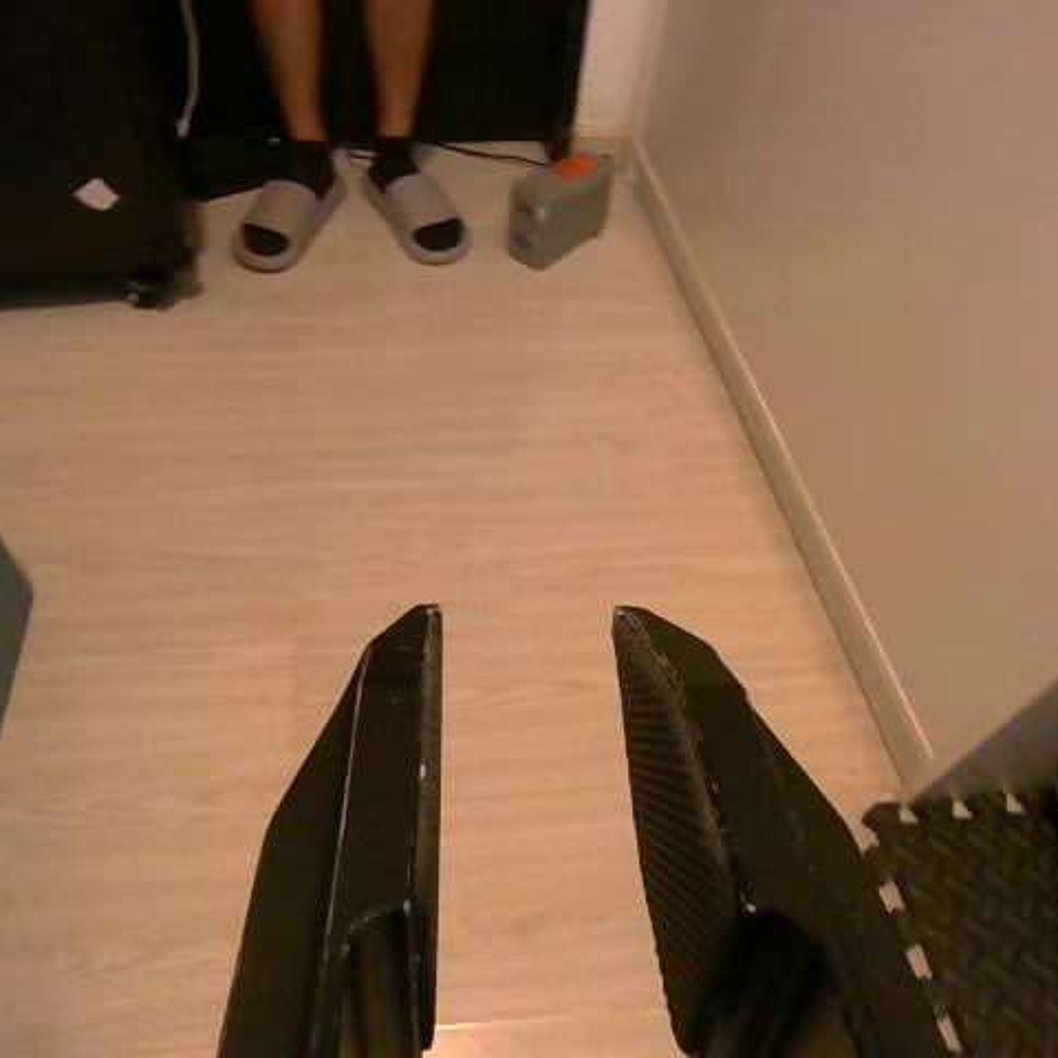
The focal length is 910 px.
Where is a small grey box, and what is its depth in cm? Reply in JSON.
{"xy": [560, 199], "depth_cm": 133.8}
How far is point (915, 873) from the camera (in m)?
0.816
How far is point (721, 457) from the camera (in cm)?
116.0
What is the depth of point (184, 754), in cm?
88.4
